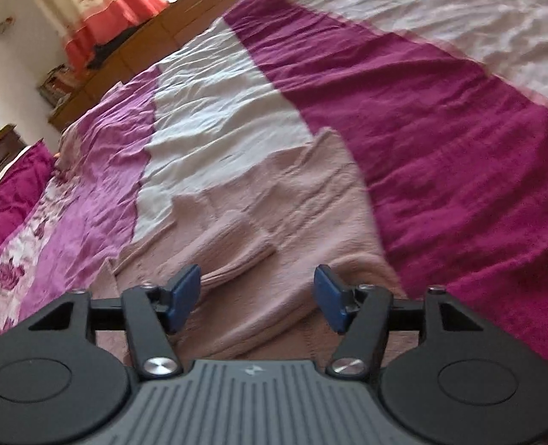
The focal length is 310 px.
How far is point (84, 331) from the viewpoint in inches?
2.52

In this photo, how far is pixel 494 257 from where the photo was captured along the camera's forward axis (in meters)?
0.151

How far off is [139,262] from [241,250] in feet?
0.608

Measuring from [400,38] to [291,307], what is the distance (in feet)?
1.200

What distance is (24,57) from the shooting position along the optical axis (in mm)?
1905

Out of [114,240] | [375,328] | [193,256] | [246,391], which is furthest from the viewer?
[114,240]

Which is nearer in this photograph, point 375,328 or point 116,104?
point 375,328

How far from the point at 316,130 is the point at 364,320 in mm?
287

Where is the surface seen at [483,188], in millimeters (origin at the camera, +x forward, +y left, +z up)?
(179, -141, 19)

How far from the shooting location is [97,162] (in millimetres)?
838

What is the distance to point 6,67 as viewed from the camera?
5.562ft

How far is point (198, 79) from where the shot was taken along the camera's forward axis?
0.700 m

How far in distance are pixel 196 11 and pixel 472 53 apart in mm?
2228

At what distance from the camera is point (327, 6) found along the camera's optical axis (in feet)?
1.892

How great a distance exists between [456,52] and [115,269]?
19.57 inches

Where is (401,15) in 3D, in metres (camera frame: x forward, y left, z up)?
(0.378, -0.201, 0.308)

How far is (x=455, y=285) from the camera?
6.25 inches

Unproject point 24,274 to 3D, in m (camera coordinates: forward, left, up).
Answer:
(0.698, 0.712, -0.170)

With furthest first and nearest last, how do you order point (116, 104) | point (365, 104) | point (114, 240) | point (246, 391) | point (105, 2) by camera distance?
point (105, 2), point (116, 104), point (114, 240), point (365, 104), point (246, 391)

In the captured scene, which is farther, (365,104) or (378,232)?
(365,104)

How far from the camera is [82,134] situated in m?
1.055

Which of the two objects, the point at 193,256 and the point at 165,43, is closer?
the point at 193,256

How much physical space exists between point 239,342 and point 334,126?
22.9cm
